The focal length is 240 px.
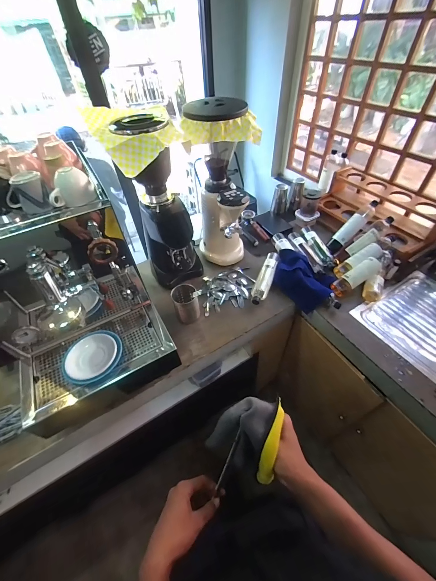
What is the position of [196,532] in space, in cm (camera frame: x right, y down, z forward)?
(-3.4, 39.1, 39.3)

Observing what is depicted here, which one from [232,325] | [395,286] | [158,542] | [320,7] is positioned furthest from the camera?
[320,7]

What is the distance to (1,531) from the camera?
3.898 ft

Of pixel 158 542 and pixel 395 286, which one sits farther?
pixel 395 286

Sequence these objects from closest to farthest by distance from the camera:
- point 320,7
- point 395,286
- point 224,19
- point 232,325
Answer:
point 232,325 < point 395,286 < point 320,7 < point 224,19

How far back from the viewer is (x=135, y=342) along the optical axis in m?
0.725

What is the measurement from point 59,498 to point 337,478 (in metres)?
1.592

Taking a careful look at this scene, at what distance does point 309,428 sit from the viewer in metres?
1.500

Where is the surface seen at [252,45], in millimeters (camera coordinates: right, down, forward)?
(208, -1464, 1454)

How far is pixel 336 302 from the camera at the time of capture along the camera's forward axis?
0.920 metres

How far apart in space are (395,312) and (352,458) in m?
0.760

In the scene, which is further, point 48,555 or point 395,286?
point 48,555

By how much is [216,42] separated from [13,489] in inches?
100.77

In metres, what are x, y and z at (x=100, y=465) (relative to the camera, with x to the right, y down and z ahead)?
(-0.747, 1.107, 1.542)

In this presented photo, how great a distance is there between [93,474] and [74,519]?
0.208 m

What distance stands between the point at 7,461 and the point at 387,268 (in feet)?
4.756

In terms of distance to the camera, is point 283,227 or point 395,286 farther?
point 283,227

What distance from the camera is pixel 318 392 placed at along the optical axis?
1.167 m

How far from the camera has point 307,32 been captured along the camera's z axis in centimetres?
121.6

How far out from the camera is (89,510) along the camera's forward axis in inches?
55.12

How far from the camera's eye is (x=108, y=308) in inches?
27.59

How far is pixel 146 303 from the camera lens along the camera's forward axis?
2.691ft

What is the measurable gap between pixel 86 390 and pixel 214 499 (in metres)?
0.402
